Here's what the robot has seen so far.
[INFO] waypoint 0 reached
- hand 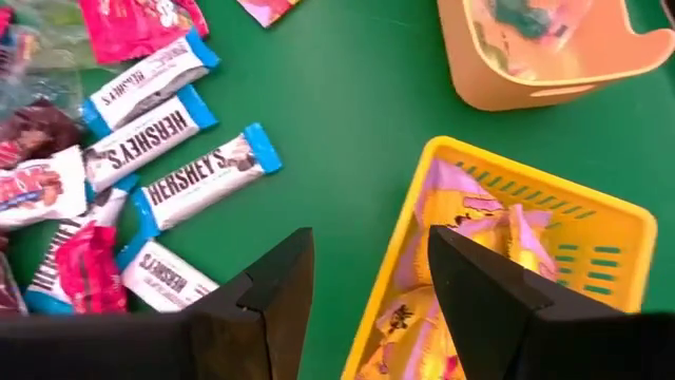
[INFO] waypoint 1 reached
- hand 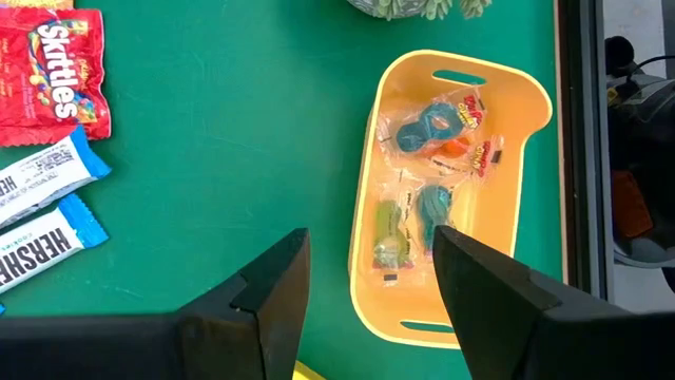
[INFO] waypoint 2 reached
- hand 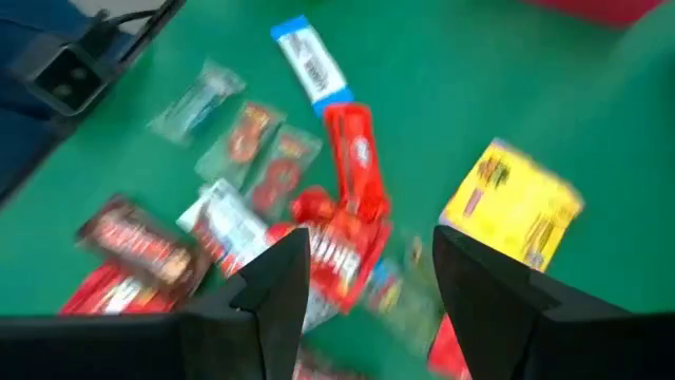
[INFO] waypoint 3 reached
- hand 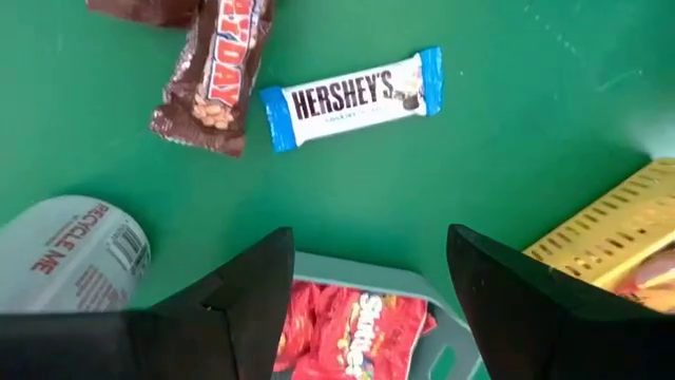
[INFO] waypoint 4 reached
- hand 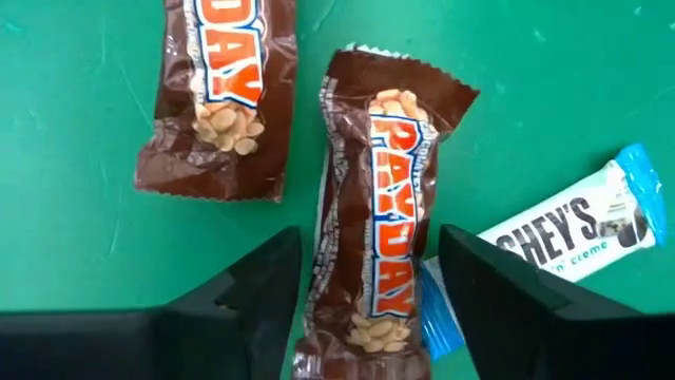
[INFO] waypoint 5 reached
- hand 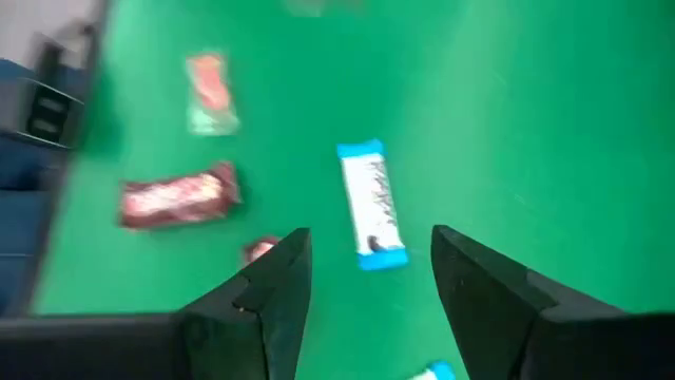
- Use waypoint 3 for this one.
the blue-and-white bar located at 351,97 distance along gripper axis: 8.4 cm
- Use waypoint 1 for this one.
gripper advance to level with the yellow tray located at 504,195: 10.7 cm
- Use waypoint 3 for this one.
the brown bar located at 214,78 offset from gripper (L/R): left by 6.3 cm
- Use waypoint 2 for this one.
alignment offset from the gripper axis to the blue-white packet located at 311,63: left by 3.2 cm / up by 5.3 cm
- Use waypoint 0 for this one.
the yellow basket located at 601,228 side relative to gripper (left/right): right
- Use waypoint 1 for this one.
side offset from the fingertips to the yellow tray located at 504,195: right by 9.7 cm
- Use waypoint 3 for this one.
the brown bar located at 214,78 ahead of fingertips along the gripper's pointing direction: 6.0 cm
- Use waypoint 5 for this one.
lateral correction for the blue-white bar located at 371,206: right by 1.6 cm
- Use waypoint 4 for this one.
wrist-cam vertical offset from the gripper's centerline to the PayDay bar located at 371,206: up by 2.2 cm
